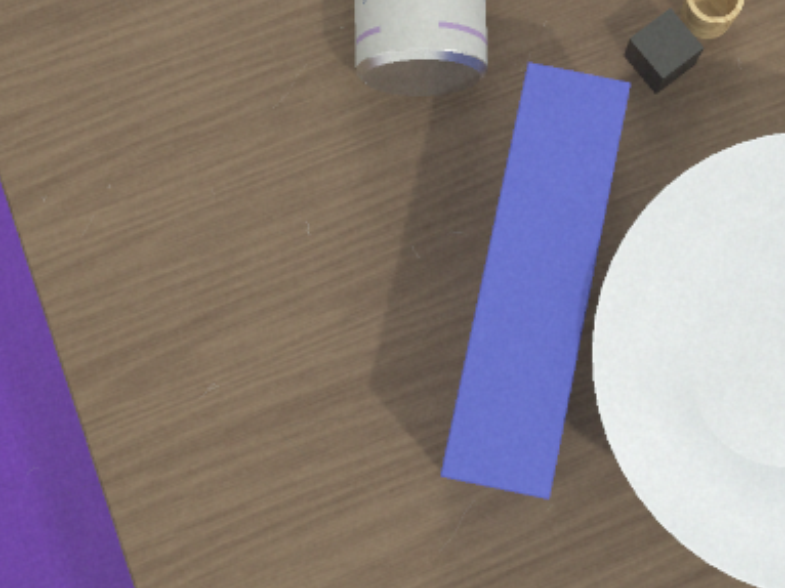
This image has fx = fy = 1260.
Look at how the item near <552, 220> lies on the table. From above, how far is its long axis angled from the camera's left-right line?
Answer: 77°
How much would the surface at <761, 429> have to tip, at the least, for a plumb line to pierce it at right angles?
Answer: 0°
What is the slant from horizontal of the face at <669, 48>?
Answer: 0°
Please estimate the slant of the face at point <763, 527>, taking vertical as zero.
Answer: 34°
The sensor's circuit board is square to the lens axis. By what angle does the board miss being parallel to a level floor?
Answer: 9°
